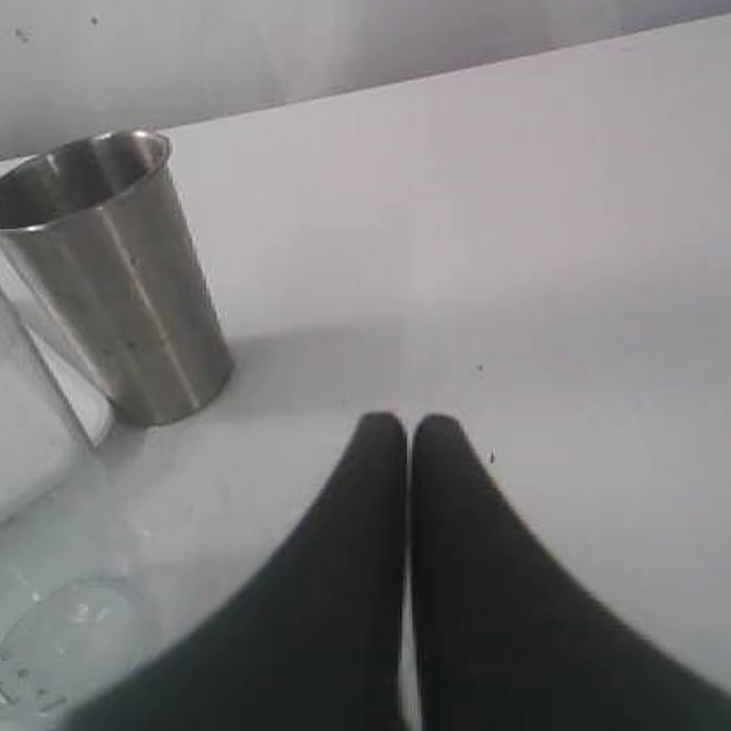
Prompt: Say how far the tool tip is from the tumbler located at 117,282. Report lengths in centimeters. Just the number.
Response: 31.6

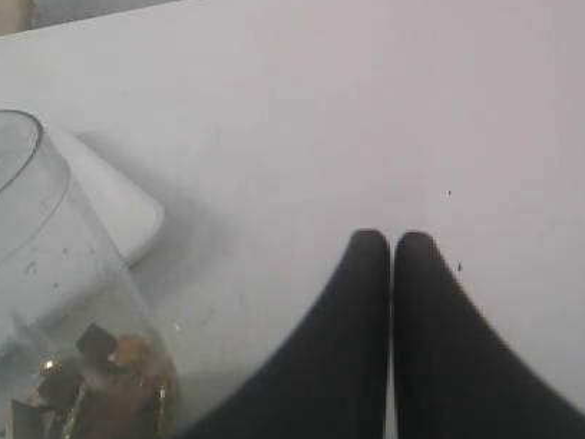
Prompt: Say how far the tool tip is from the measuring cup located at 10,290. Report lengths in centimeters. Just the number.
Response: 18.6

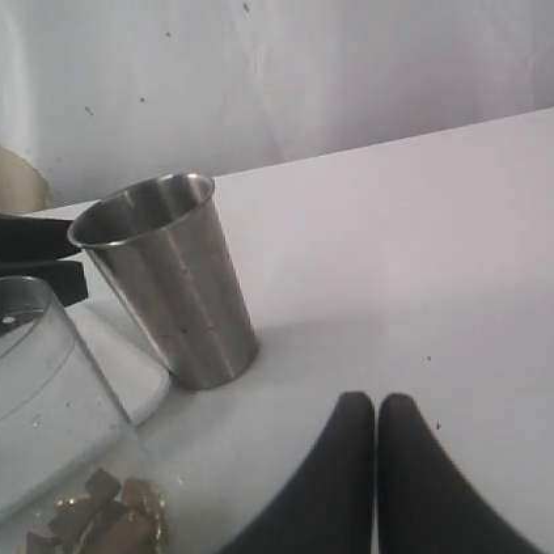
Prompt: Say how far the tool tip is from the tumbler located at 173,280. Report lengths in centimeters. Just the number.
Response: 31.0

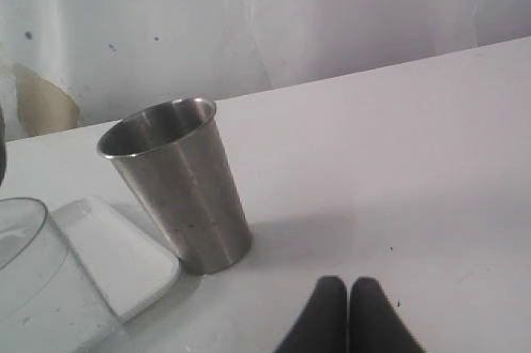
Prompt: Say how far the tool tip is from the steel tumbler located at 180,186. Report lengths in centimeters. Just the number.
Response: 31.0

